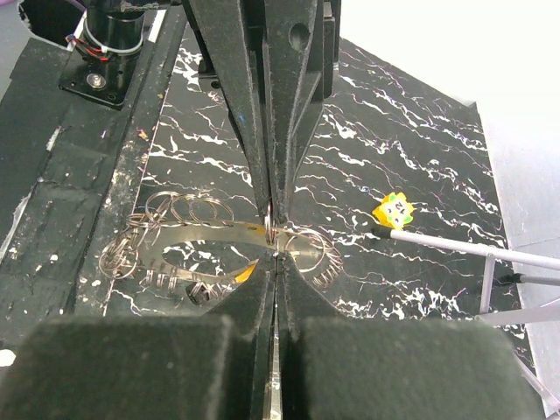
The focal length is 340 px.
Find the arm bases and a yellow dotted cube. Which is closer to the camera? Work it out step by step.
Arm bases: pixel (109, 45), depth: about 40.9 cm
Yellow dotted cube: pixel (392, 210), depth: about 54.4 cm
Comparison: 40.9 < 54.4
Closer to the camera: arm bases
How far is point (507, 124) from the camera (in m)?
0.781
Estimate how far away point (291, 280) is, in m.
0.107
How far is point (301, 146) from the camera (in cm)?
17.6
